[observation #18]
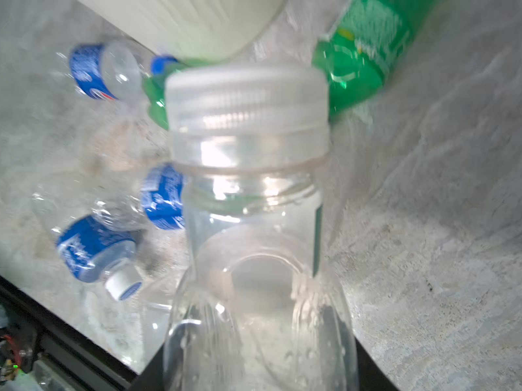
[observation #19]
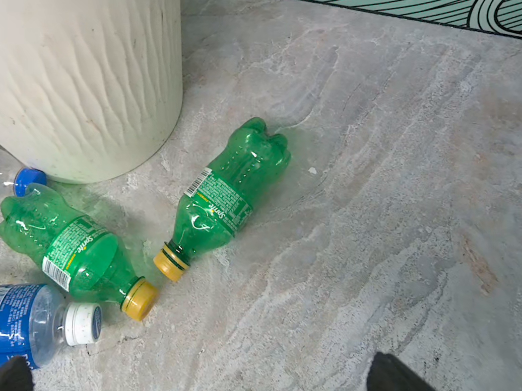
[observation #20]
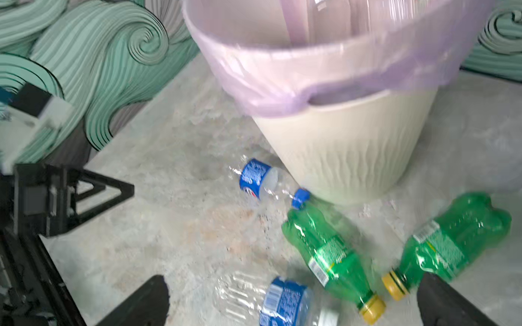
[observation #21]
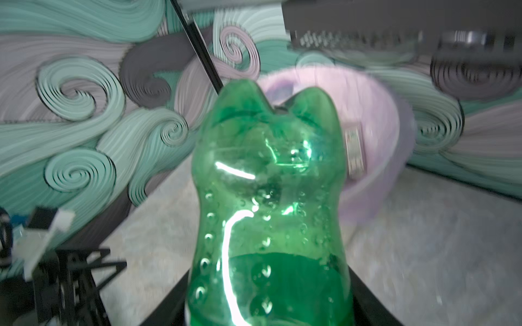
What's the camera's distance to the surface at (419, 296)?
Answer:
roughly 33.5 cm
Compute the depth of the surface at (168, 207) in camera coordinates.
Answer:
roughly 61.0 cm
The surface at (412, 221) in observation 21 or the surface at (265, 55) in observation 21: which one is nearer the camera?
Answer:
the surface at (412, 221) in observation 21
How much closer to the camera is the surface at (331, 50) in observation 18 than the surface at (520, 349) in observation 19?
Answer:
18.6 cm
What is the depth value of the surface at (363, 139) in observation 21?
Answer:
roughly 30.9 cm
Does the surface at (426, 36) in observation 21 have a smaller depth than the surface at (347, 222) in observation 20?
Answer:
yes
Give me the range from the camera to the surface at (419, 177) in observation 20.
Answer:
roughly 37.3 cm
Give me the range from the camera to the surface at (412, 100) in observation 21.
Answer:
roughly 40.4 cm
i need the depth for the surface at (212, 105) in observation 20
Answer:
roughly 61.7 cm
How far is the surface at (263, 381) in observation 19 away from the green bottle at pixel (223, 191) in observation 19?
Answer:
roughly 15.4 cm
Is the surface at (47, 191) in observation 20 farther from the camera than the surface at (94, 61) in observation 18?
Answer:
yes
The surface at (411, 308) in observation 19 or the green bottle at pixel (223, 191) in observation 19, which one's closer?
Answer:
the green bottle at pixel (223, 191) in observation 19
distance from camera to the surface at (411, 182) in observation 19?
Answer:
roughly 39.5 cm
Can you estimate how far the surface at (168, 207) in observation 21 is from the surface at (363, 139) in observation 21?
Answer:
roughly 60.4 cm
